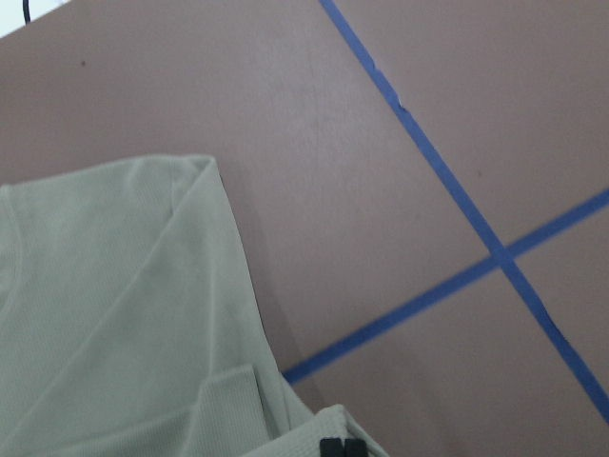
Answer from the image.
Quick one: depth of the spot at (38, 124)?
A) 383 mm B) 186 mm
A)

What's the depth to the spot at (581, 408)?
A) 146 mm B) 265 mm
B)

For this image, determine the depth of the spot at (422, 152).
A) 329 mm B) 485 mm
A)

